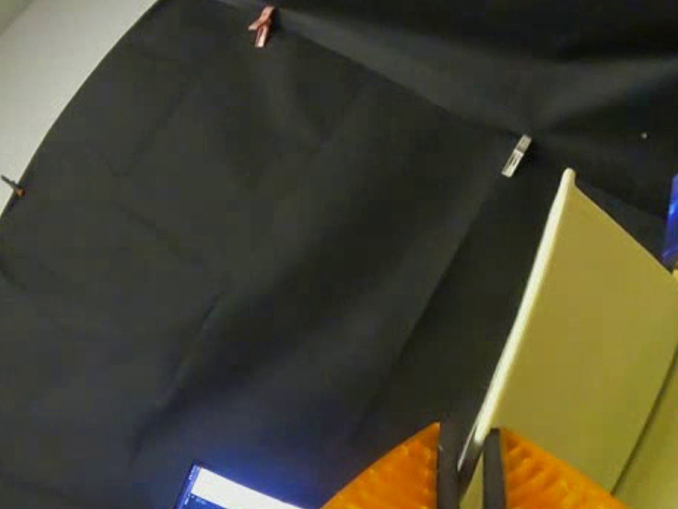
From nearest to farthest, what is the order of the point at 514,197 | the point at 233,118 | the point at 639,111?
the point at 639,111, the point at 514,197, the point at 233,118

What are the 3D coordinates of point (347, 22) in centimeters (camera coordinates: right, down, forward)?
(-1.1, -57.4, 94.9)

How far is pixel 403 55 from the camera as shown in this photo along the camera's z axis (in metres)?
0.939

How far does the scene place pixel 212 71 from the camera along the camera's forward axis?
3.546ft

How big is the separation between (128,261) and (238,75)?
54.3 centimetres

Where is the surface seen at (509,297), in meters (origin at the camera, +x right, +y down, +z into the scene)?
(0.327, 0.100, 0.892)

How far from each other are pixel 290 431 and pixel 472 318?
0.456m

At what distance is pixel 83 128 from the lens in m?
1.106

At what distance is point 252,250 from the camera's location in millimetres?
980

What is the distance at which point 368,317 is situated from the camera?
93.6 cm

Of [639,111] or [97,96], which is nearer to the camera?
[639,111]

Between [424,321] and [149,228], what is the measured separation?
63.6 centimetres

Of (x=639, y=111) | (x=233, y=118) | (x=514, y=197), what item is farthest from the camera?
(x=233, y=118)

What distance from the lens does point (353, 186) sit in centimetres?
96.8

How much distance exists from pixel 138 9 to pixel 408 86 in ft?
3.016

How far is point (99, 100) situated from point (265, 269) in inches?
28.47

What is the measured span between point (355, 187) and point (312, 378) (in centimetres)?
44.3

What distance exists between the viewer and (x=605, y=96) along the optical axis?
0.756 metres

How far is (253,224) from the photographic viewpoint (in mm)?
994

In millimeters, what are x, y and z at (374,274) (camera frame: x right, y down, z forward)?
(69, 45, 954)

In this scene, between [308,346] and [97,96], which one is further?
[97,96]

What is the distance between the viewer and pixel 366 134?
3.253 feet

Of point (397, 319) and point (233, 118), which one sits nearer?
point (397, 319)
